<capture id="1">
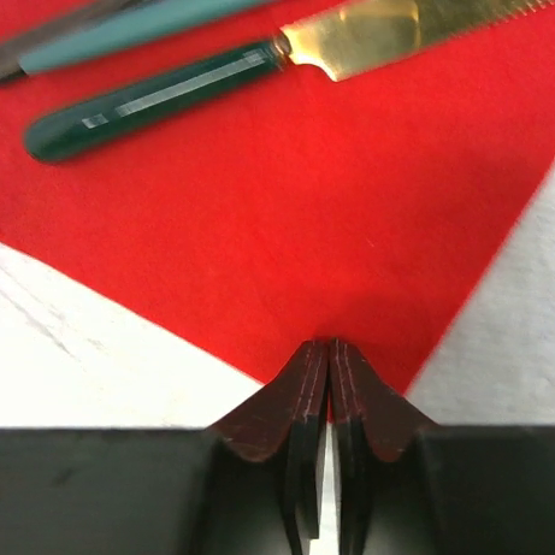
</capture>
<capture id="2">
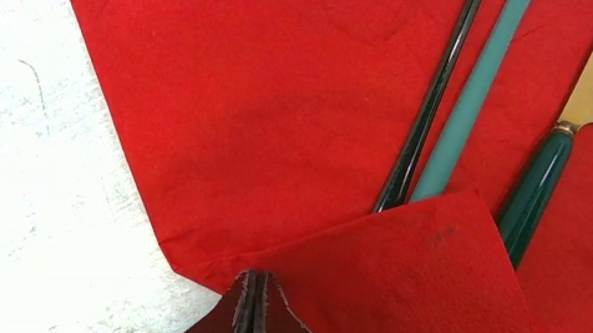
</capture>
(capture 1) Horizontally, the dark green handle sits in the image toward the left.
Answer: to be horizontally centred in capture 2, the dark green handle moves left.
